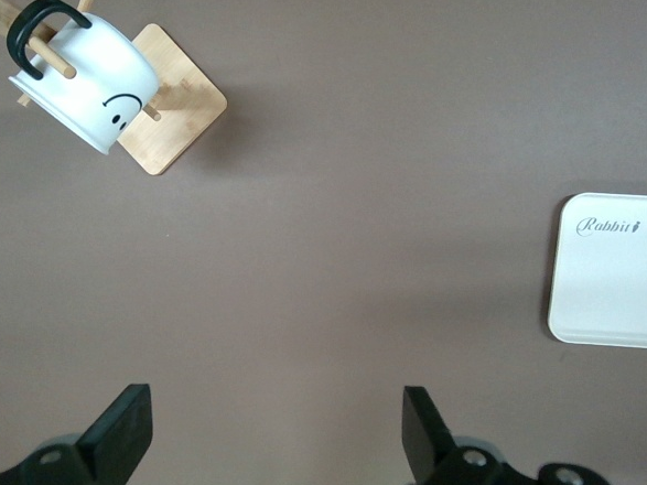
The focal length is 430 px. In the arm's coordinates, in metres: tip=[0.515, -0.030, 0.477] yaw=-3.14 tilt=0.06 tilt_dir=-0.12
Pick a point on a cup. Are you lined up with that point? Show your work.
Cup: pixel (92, 84)
Where the gripper would land: (317, 262)
Gap right in the image ≈ -0.172 m
Gap up in the image ≈ 0.182 m
Image right, in the arm's axes = (cos(yaw), sin(yaw)) = (cos(-3.14), sin(-3.14)) = (-1.000, -0.002)
Image up, in the arm's axes = (-sin(yaw), cos(yaw)) = (0.002, -1.000)
Move = gap right * image right + gap up * image up = -0.172 * (-1.000, -0.002) + 0.182 * (0.002, -1.000) = (0.172, -0.182) m
Goal = tip + move = (0.515, -0.030) + (0.172, -0.182) = (0.687, -0.212) m
Length of the move = sqrt(0.172^2 + (-0.182)^2) = 0.250 m
Lined up (within 0.02 m)? 0.250 >= 0.02, so no
